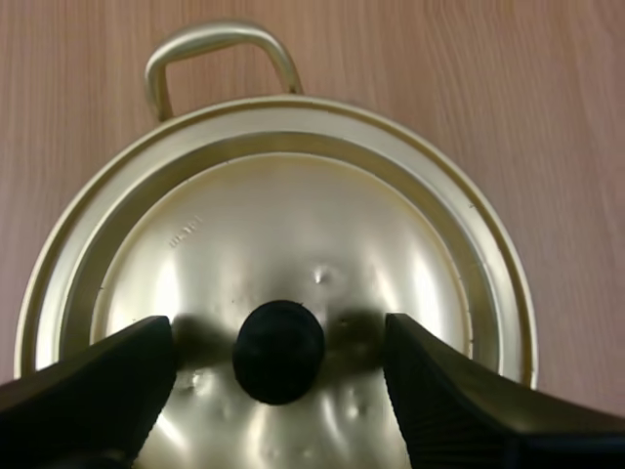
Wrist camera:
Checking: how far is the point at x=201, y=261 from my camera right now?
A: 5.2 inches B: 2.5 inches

A

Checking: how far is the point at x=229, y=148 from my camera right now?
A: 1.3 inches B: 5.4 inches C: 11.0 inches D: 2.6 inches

B

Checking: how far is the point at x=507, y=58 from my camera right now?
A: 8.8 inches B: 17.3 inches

A

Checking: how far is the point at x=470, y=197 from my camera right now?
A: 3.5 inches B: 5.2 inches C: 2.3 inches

B

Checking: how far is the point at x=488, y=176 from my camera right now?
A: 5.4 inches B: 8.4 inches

B

